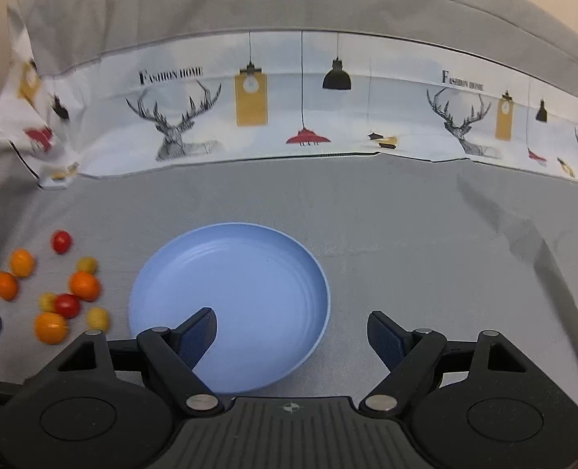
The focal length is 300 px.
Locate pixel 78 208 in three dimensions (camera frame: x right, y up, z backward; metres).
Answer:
(-0.335, 0.043, -0.400)

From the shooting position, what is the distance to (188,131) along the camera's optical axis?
544 mm

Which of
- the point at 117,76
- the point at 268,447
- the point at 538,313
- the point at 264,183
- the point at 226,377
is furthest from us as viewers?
the point at 117,76

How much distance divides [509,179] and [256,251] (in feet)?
1.55

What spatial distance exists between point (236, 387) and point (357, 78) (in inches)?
22.27

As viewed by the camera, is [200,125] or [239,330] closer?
[239,330]

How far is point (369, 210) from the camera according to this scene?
15.50 inches

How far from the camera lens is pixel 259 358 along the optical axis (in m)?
0.26

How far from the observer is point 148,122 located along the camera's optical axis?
0.55 m

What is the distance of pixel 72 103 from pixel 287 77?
1.489 ft

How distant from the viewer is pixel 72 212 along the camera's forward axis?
1.294ft

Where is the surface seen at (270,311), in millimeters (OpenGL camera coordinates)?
(-18, -76, -292)

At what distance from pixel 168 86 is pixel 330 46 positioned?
1.065ft

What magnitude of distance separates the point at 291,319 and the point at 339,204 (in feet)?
0.59

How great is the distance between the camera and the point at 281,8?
0.45 metres

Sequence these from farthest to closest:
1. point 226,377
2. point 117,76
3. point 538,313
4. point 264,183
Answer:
point 117,76
point 264,183
point 538,313
point 226,377

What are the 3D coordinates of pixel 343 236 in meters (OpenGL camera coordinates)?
(0.066, -0.002, -0.364)

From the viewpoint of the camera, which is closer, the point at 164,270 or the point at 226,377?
the point at 226,377

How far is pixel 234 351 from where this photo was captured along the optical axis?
262 mm

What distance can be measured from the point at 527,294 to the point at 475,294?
0.09m

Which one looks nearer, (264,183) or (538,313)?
(538,313)

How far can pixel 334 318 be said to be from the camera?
0.29m

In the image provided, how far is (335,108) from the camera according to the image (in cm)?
57.0
